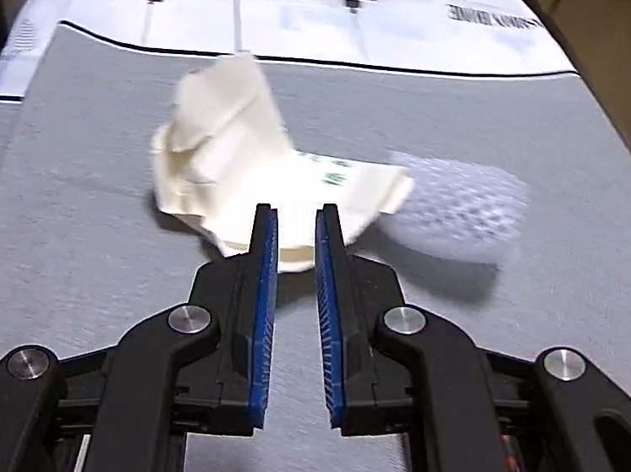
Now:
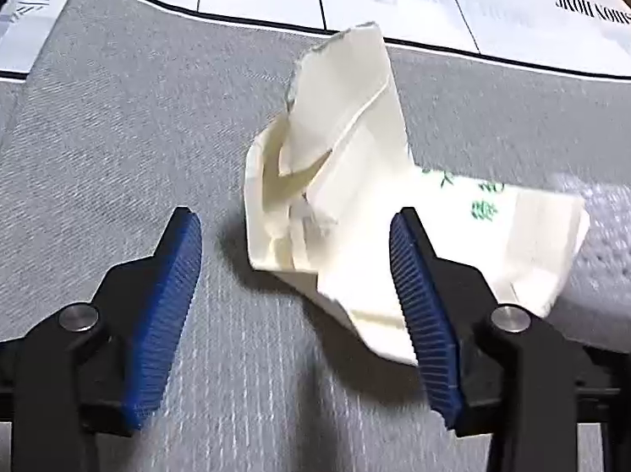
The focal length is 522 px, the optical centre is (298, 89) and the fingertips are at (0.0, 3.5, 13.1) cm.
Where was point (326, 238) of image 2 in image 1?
[208, 193]
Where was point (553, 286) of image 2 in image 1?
[361, 225]
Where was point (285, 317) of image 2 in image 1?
[187, 247]
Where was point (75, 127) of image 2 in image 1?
[53, 129]
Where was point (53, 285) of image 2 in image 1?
[38, 226]
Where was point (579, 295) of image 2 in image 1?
[401, 238]
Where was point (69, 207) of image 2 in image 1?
[48, 179]
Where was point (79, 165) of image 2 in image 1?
[56, 152]
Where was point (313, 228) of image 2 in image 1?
[199, 186]
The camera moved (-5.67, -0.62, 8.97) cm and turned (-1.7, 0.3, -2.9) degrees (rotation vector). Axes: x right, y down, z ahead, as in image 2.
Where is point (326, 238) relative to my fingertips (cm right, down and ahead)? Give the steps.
Match in image 1: (208, 193)
Lens distortion: small
Corrected for the turn = (208, 193) rotated by (1.7, -0.3, 2.9) degrees = (201, 172)
Shift in x = 201 - 326 = -125 px
Pixels from centre = 201 - 298 = -97 px
Depth = (focal length * move right - pixels from centre * move ahead) / shift = (522 * (-5.67) - (-97) * 8.97) / (-125) = (-2959.74 - (-870.09)) / (-125) = -2089.65 / (-125) = 16.7 cm
Right of the camera = (x - centre x) * depth / focal length = (326 - 298) * 16.7 / 522 = 0.9 cm
Down from the camera = (y - centre y) * depth / focal length = (238 - 89) * 16.7 / 522 = 4.8 cm
From the fingertips = (right, down, depth) - fingertips = (0.9, 4.8, 16.7) - (0.0, 3.5, 13.1) = (0.9, 1.3, 3.6) cm
Between the fingers? no
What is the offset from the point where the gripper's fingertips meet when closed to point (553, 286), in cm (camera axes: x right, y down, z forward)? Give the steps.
Match in image 1: (361, 225)
Lens distortion: too large to triangulate
Depth by eye: about 14.5 cm
Right of the camera: about 8.2 cm
Down from the camera: about 6.4 cm
From the fingertips = (right, down, depth) - fingertips = (8.2, 6.4, 14.5) - (0.0, 3.5, 13.1) = (8.2, 2.9, 1.4) cm
Between the fingers? no
